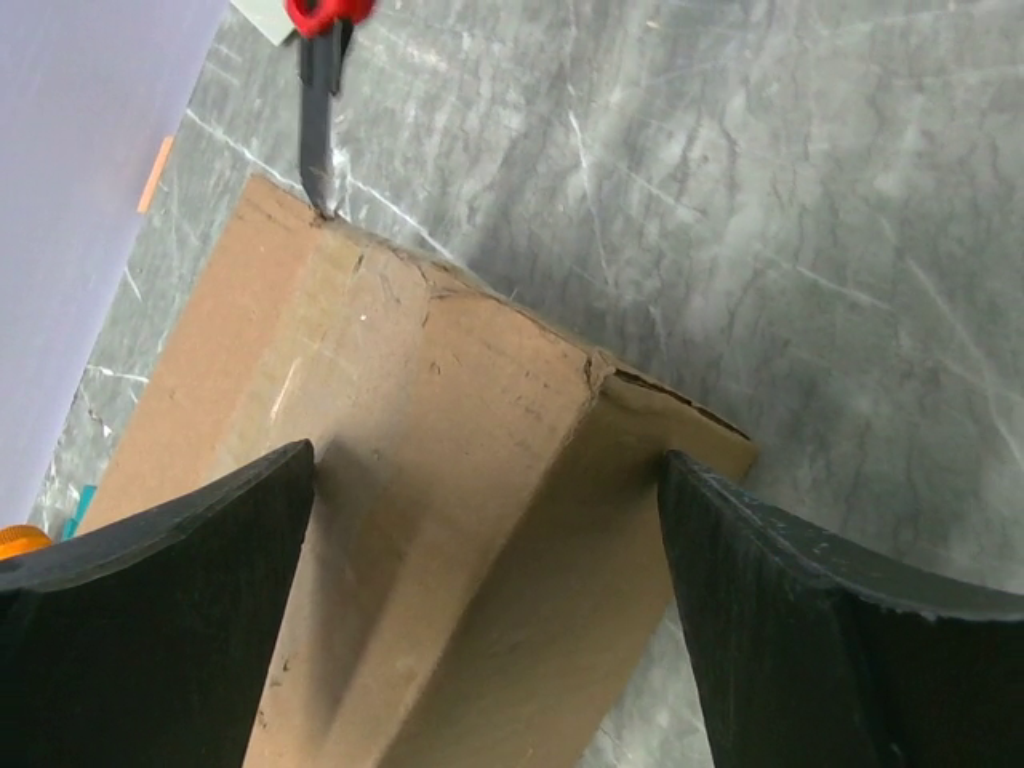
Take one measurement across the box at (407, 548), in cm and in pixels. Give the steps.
Actual span: about 18.0 cm
Opposite edges: (142, 399), (630, 675)
Apparent span = sqrt((630 - 142)^2 + (675 - 399)^2) = 561 px
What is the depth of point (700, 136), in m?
0.23
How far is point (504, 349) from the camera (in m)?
0.13
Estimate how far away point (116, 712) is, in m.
0.08
